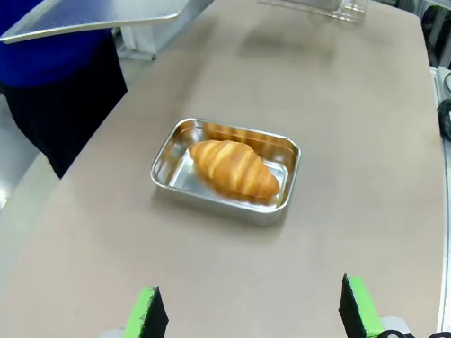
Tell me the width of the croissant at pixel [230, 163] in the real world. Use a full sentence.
Edge to edge, the croissant at pixel [230, 163] spans 2.7 in.

